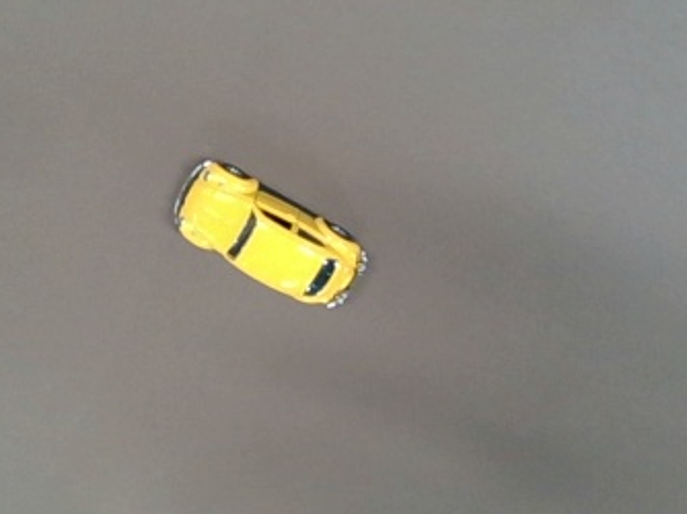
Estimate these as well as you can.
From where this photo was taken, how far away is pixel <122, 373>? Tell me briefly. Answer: Roughly 49.3 cm from the viewpoint.
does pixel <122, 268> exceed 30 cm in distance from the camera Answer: Yes.
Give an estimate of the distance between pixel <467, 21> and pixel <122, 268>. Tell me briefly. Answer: It's about 23.8 cm.
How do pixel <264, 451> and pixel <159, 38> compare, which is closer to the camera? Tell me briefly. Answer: Pixel <159, 38> is nearer.
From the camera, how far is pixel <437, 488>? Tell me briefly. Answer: I'd say 52.6 cm.
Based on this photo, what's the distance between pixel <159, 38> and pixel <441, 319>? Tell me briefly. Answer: I'd say 22.9 cm.
